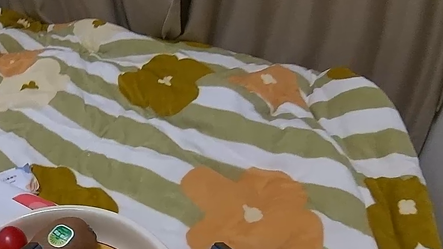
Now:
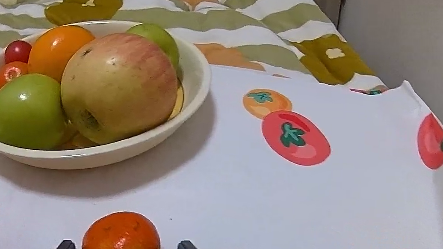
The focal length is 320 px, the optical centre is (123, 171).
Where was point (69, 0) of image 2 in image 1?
[148, 68]
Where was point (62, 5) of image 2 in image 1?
[138, 73]
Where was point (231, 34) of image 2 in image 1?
[302, 164]
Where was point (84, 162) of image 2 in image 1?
out of view
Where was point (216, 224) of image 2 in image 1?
out of view
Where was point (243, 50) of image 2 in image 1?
[309, 191]
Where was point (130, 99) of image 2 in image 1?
out of view
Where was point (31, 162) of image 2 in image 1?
out of view
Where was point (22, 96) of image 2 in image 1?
out of view
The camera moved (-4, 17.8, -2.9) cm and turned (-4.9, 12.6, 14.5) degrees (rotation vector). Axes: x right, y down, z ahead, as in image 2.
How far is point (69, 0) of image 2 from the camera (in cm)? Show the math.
Same point in image 1: (148, 68)
Lens distortion: too large to triangulate
Depth by eye ≈ 89.4 cm
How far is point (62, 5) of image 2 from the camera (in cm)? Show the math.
Same point in image 1: (138, 73)
Lens distortion: too large to triangulate
Depth by eye ≈ 87.1 cm
